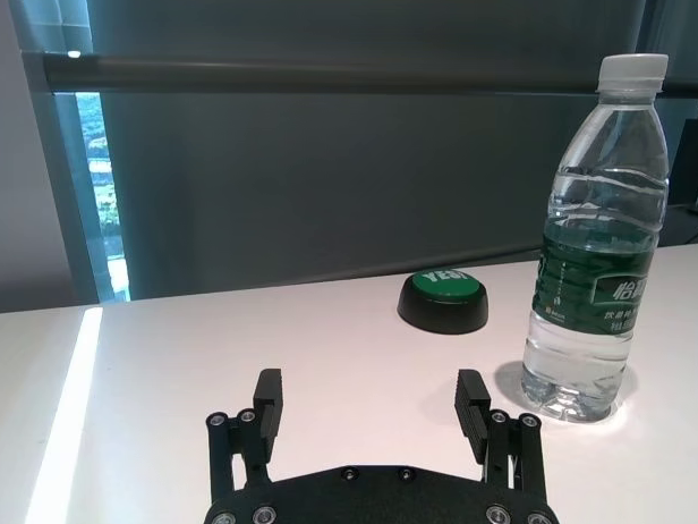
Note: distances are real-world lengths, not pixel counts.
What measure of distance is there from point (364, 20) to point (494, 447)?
3.086 ft

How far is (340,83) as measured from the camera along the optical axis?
2.234 feet

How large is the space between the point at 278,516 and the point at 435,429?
8.09 inches

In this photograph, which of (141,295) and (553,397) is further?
(141,295)

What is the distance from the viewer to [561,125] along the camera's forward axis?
119.8 cm

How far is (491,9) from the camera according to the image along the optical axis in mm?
1012

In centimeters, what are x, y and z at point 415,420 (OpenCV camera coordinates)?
(4.3, 10.3, 28.9)

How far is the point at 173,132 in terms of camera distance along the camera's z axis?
0.803 metres

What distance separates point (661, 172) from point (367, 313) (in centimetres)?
26.2

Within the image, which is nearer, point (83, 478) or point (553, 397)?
point (83, 478)

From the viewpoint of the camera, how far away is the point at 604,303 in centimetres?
25.5

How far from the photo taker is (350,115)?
0.926m

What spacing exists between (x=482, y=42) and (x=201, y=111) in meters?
0.667

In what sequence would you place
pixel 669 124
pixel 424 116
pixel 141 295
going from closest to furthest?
pixel 141 295
pixel 424 116
pixel 669 124

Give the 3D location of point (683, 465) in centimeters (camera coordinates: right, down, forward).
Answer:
(19.3, 11.7, 25.5)

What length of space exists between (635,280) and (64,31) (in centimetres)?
84.6

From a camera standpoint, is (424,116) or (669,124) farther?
(669,124)

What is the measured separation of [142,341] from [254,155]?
57.7 cm

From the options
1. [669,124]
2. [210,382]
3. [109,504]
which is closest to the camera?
[109,504]

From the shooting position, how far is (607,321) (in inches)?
10.15

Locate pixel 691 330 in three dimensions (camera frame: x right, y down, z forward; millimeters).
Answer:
(313, 63, 403)

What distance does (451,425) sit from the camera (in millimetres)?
284

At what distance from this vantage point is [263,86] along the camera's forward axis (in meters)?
0.634
